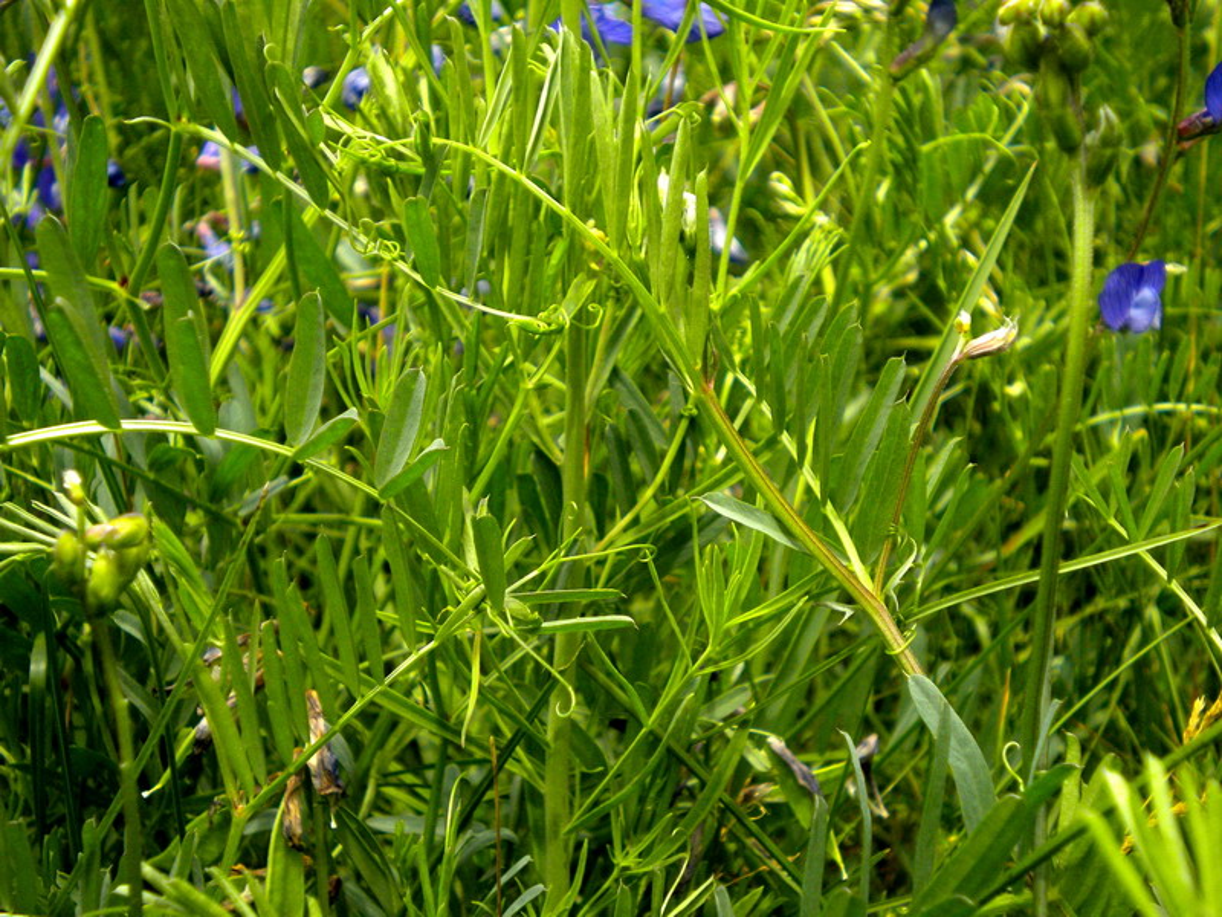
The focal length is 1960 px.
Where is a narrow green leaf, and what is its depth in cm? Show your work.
Pixel: (185, 340)
Opposite edges: (168, 243), (203, 434)
Size in the image = sqrt((203 - 168)^2 + (434 - 243)^2) = 194 px
True size ≈ 2.4 cm
Depth = focal length * true size / size in the image = 1960 * 2.4 / 194 = 24.2 cm
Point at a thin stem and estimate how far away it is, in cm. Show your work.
Pixel: (807, 532)
Opposite edges: (697, 398), (920, 673)
Size in the image = sqrt((920 - 697)^2 + (673 - 398)^2) = 354 px
True size ≈ 4.4 cm
Depth = focal length * true size / size in the image = 1960 * 4.4 / 354 = 24.4 cm
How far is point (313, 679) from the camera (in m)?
0.26
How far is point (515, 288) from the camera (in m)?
0.29
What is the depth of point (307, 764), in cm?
27.1
